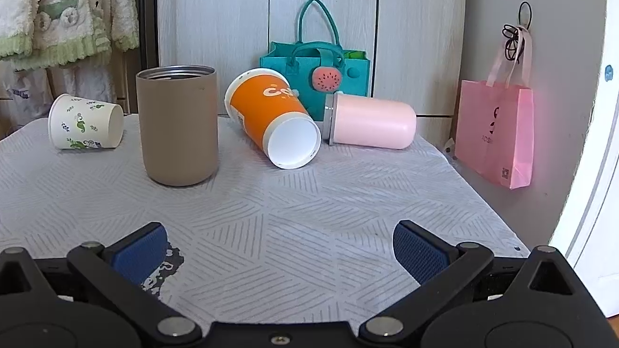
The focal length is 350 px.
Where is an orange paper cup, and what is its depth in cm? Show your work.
Pixel: (273, 118)
Opposite edges: (251, 139), (298, 98)
Span in pixels = √((298 - 251)² + (139 - 98)²) = 62 px
Physical span ≈ 6.7 cm
Distance from the camera = focal length · physical span / span in pixels = 350 · 6.7 / 62 = 37.8 cm
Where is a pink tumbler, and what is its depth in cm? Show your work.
Pixel: (369, 121)
Opposite edges: (323, 116), (416, 131)
Span in pixels = √((416 - 323)² + (131 - 116)²) = 94 px
Physical span ≈ 11.4 cm
Distance from the camera = focal length · physical span / span in pixels = 350 · 11.4 / 94 = 42.4 cm
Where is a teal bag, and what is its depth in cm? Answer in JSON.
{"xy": [314, 71], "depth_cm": 88.2}
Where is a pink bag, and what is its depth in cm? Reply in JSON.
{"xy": [494, 133], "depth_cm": 83.0}
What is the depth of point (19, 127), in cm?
117.7
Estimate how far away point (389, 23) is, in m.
1.065
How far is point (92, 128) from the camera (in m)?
0.355
